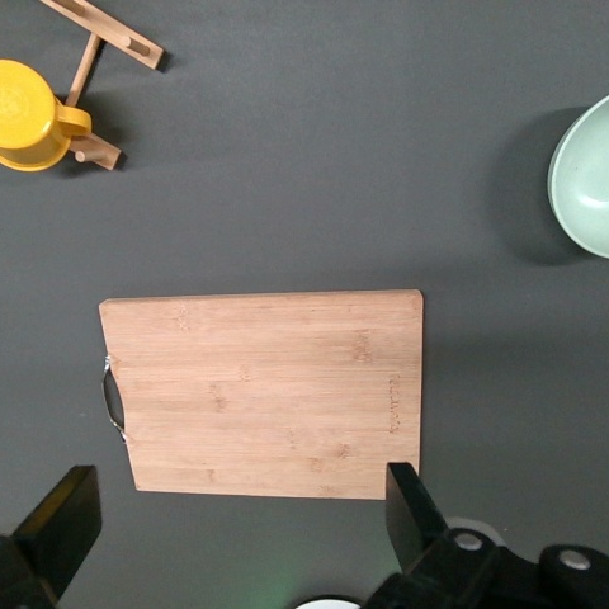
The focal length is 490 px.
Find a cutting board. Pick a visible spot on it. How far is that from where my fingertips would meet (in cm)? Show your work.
Where the fingertips would meet: at (244, 495), depth ≈ 16.4 cm
Cutting board: at (255, 393), depth ≈ 52.4 cm
Ahead = object depth - fingertip depth = 52.4 - 16.4 = 36.0 cm
Right of the fingertips ≈ -1.1 cm
Down from the fingertips ≈ 2.7 cm
Distance = sqrt(ahead^2 + right^2 + down^2) = sqrt(36.0^2 + (-1.1)^2 + 2.7^2) = 36.1 cm
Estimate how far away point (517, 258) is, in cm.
45.5
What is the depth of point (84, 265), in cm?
51.9
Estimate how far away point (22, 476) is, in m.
0.62
